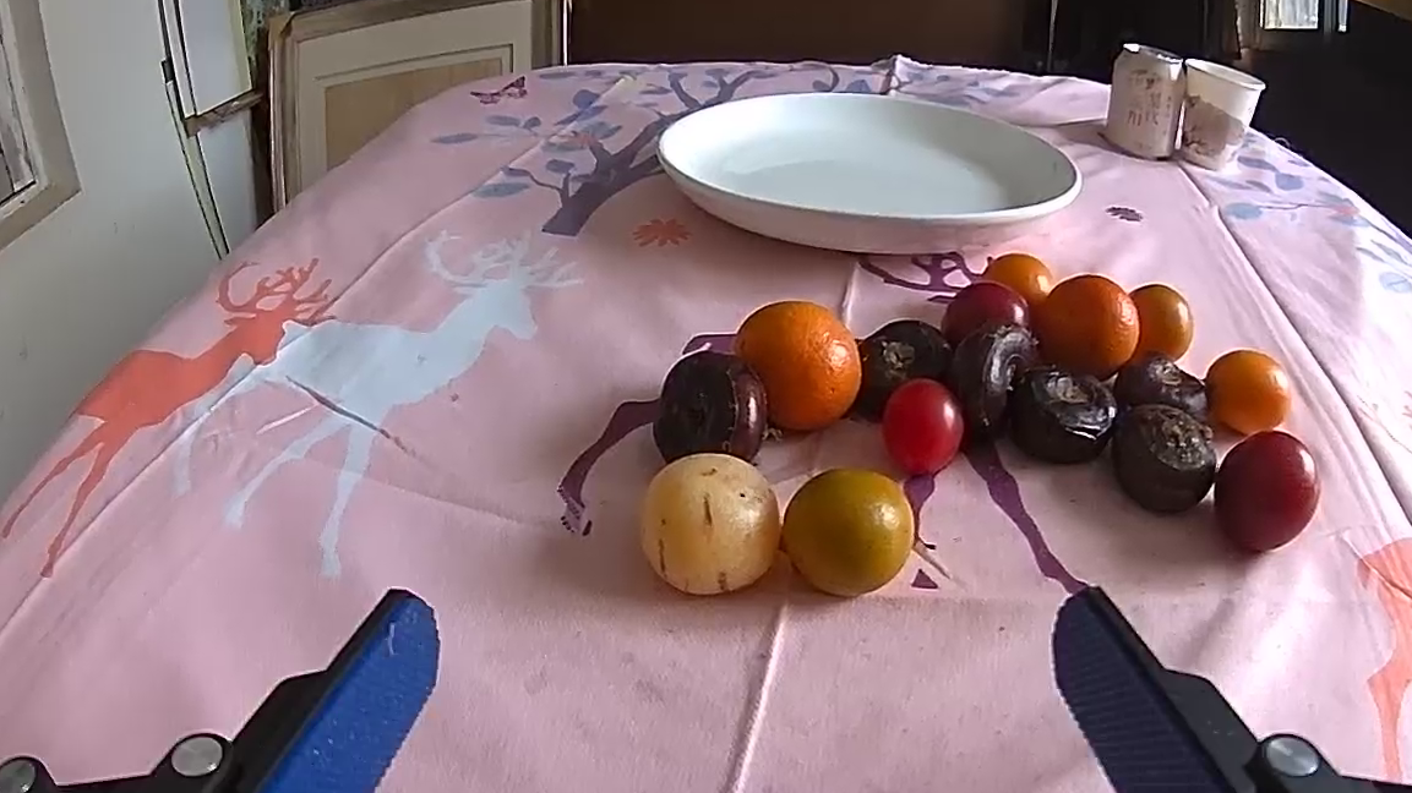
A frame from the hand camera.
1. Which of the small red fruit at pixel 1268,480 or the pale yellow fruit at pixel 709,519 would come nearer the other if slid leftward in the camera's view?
the small red fruit
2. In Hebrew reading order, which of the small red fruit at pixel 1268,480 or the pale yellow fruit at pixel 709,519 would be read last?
the pale yellow fruit
